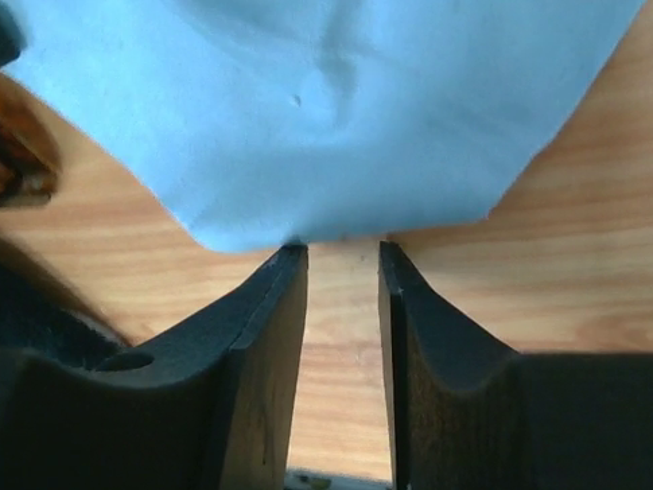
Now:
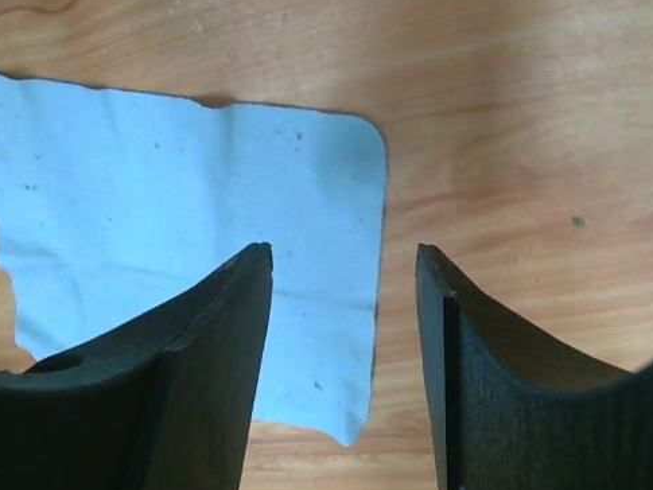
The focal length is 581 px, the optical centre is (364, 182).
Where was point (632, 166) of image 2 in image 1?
out of view
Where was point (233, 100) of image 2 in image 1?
out of view
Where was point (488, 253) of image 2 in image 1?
out of view
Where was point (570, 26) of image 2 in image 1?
out of view
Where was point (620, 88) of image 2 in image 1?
out of view
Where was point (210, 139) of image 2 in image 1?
out of view
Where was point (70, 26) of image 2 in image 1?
out of view
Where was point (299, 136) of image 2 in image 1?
out of view
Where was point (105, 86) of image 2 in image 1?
out of view
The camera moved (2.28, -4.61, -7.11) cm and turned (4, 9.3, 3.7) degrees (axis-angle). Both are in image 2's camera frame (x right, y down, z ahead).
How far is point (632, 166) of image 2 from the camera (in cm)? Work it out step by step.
In image 1: out of view, so can't triangulate
Depth ≈ 15.4 cm
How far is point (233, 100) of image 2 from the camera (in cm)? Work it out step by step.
In image 1: out of view, so can't triangulate
Depth ≈ 16.6 cm
